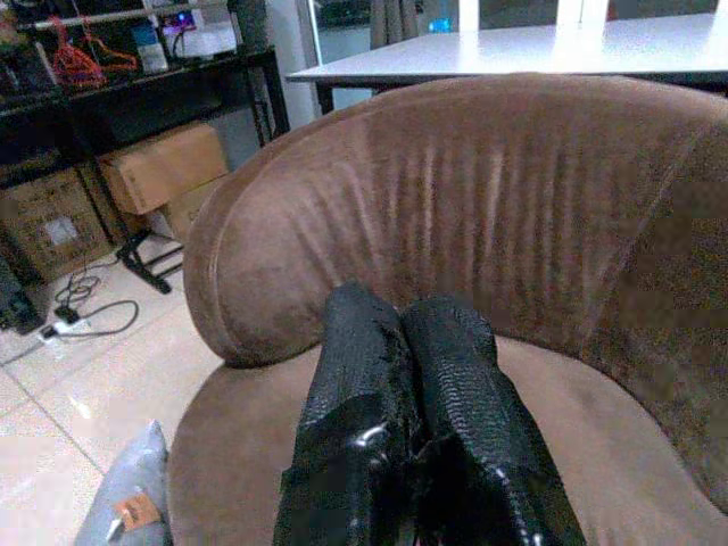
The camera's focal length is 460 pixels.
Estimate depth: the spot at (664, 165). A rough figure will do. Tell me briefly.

0.55 m, roughly.

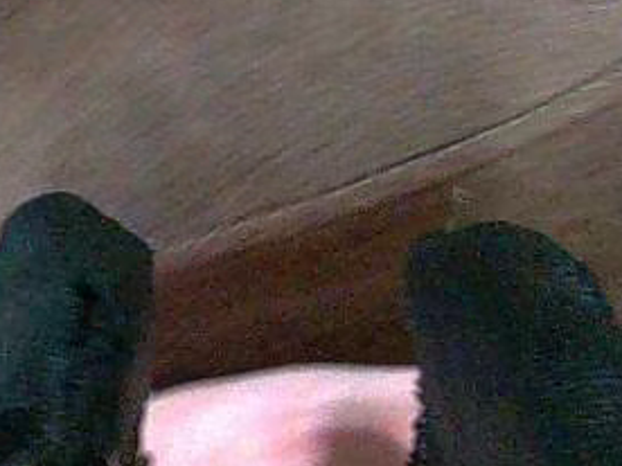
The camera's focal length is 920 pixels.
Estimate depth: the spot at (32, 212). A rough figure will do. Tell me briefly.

0.08 m, roughly.

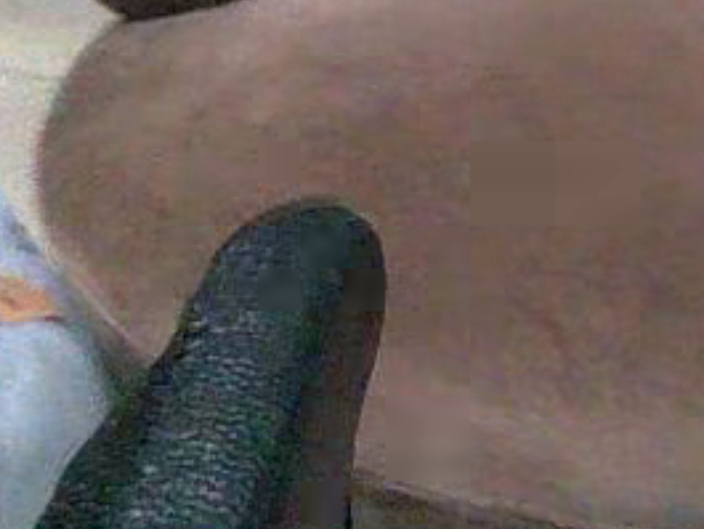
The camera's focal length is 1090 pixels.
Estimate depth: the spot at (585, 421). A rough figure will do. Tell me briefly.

0.42 m, roughly.

